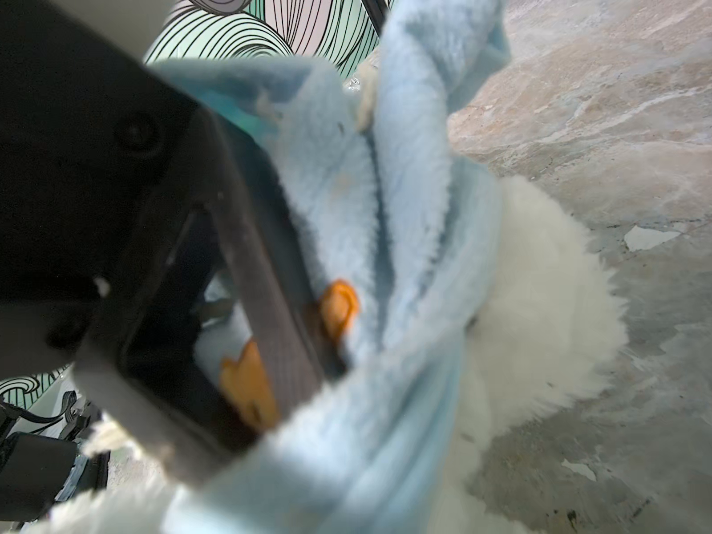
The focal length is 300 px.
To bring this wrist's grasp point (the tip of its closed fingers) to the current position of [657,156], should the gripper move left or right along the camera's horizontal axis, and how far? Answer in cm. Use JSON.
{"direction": "right", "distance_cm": 17.2}

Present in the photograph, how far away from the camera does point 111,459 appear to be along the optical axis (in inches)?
12.51

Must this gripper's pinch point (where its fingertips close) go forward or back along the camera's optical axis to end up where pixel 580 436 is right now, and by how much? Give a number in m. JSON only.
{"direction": "forward", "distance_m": 0.028}

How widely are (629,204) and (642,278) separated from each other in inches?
1.81

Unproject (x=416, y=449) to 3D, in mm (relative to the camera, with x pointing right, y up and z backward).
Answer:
(9, -24, -43)

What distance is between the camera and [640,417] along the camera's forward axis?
11.5 centimetres

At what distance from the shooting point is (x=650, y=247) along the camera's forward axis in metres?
0.144

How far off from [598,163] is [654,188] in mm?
36

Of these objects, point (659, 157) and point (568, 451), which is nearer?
point (568, 451)

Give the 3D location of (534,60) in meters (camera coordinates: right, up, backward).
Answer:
(0.175, 0.190, -0.282)

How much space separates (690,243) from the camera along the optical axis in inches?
5.29

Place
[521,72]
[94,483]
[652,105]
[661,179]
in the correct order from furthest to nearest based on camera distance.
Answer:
[94,483], [521,72], [652,105], [661,179]

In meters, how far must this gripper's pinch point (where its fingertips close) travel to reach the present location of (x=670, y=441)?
0.115

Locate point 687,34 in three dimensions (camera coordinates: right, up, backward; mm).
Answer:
(236, 156, -198)

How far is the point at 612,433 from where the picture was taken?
0.385ft

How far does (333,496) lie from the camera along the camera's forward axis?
1.73 inches

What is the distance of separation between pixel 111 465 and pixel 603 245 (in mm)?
450

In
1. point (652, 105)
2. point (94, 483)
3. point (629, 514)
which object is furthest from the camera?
point (94, 483)

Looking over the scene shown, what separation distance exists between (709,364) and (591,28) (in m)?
0.293

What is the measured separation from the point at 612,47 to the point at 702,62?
7.0 cm

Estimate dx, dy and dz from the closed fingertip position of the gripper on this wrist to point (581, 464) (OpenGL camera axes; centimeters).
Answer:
(8.7, -2.6, -2.3)

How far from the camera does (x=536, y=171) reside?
0.209 meters

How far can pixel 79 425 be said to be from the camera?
36.7 cm

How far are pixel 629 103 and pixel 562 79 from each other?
6.7 cm

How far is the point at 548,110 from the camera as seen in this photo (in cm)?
23.5

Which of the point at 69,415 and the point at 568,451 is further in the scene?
the point at 69,415
